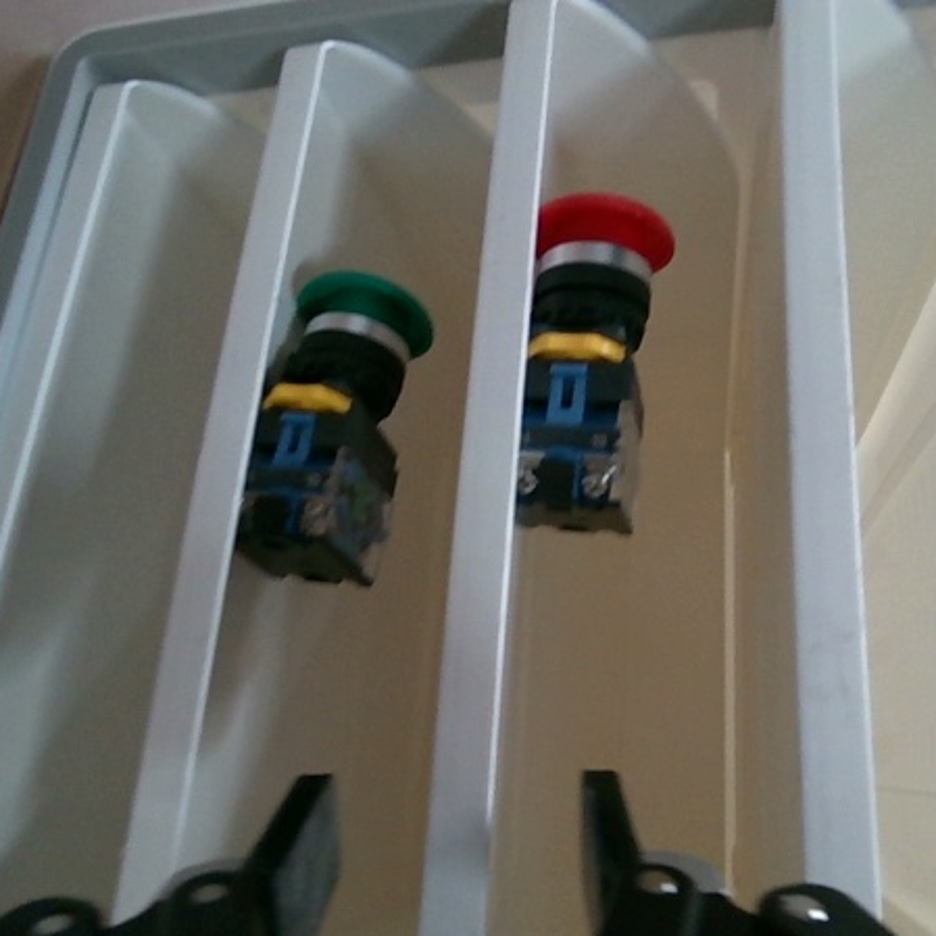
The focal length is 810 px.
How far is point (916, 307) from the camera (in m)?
0.299
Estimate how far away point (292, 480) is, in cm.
18.4
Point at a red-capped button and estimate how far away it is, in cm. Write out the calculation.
Position in the image: (599, 234)
Edge pixels: (537, 221), (674, 238)
Size in pixels = √((674 − 537)² + (238 − 221)²) = 138 px
True size ≈ 3.4 cm
Distance from the camera = focal length × true size / size in pixels = 810 × 3.4 / 138 = 20.0 cm
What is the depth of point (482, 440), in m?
0.168
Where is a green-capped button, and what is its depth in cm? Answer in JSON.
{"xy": [363, 324], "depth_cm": 20.5}
